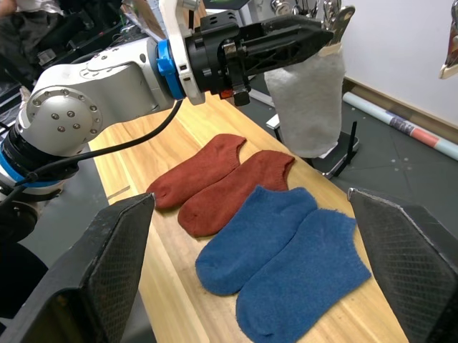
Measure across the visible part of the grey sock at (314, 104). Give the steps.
Physical span ≈ 7.6 cm
Edge pixels: (278, 116), (341, 97)
Span in pixels = √((341 - 278)² + (116 - 97)²) = 66 px
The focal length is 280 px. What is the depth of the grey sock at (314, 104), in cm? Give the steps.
Depth = focal length · physical span / span in pixels = 280 · 7.6 / 66 = 32.2 cm
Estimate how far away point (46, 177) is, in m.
0.252
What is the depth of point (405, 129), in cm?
105.8
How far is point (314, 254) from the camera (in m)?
0.314
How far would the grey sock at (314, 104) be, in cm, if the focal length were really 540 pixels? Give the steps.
Depth = focal length · physical span / span in pixels = 540 · 7.6 / 66 = 62.2 cm
